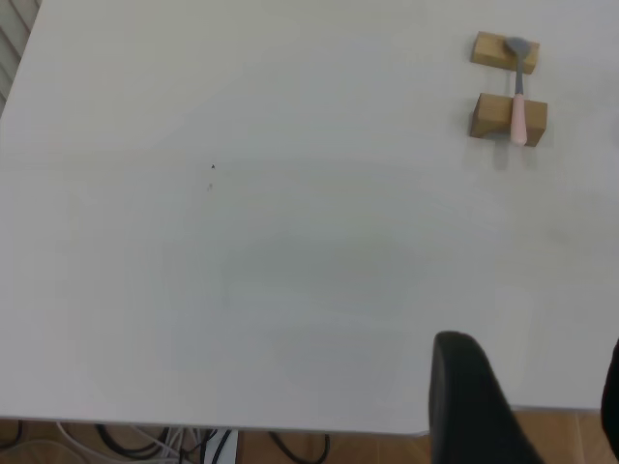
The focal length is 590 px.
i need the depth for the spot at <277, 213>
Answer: Around 517 mm.
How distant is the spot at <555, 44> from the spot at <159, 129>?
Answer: Around 402 mm.
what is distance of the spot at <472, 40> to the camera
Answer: Around 606 mm.
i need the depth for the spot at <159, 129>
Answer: Around 556 mm.
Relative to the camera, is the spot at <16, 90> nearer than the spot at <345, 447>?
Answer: Yes.
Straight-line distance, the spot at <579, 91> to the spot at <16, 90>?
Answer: Around 543 mm.
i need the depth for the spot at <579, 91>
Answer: Around 578 mm.
